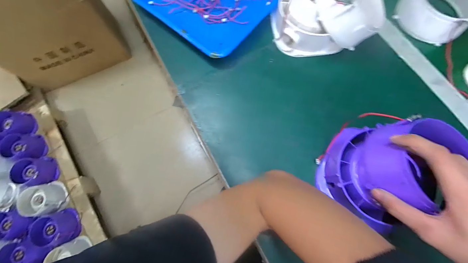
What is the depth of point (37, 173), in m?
0.86
